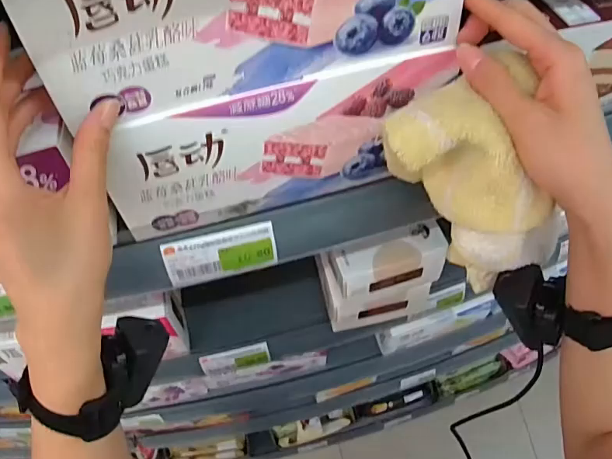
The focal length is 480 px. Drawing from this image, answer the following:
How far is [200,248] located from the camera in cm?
33.3

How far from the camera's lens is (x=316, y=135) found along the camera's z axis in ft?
0.940

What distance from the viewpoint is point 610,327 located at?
9.99 inches

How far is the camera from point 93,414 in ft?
0.799

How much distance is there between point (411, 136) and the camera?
0.784 feet

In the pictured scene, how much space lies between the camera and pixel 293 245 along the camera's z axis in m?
0.357

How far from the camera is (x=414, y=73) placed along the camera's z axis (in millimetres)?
270

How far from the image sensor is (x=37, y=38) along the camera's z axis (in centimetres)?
17.8

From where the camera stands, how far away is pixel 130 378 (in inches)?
11.36

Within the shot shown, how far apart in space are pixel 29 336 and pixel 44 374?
2.5 cm

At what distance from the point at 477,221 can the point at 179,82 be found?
0.599 ft

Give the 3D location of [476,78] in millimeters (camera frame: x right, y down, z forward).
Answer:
(95, -78, 240)

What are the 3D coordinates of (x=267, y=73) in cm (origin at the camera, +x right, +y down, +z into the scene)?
(-1.9, -8.2, 24.3)

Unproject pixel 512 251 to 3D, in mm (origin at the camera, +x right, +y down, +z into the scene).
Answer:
(127, 16, 274)
